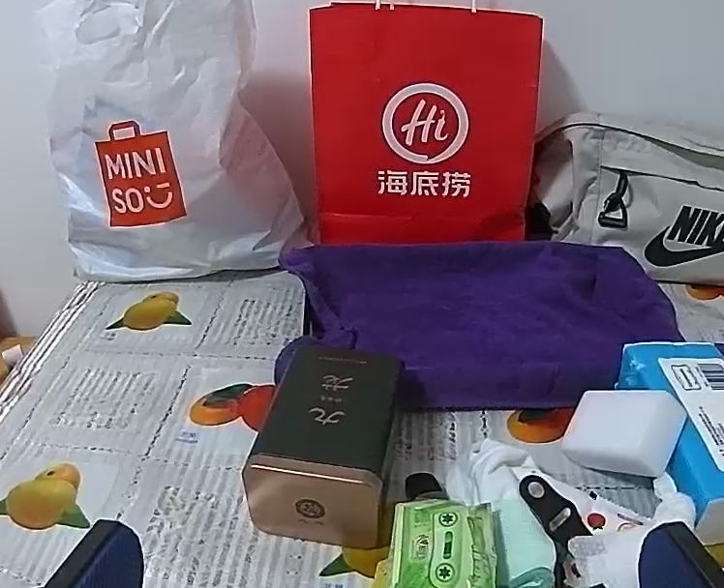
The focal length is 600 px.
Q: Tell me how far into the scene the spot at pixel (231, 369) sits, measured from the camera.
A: About 489 mm.
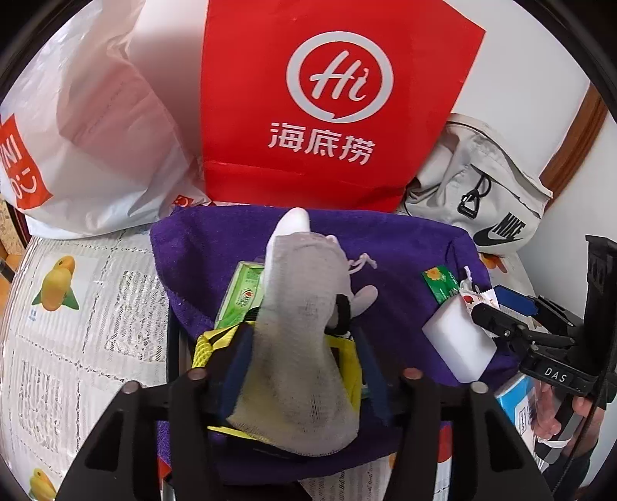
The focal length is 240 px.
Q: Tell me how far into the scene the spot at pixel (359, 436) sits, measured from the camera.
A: About 142 mm.
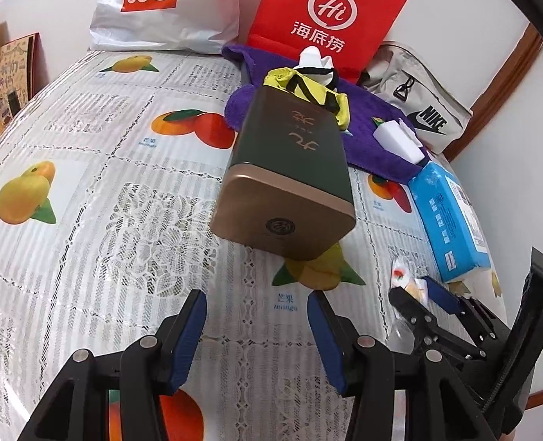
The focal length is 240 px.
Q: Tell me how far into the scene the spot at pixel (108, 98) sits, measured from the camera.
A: About 194 mm.
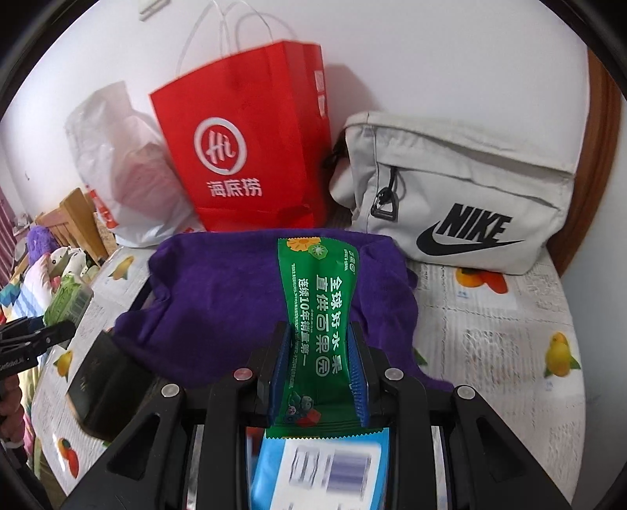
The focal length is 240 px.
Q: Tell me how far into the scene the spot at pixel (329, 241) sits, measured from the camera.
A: About 146 mm.
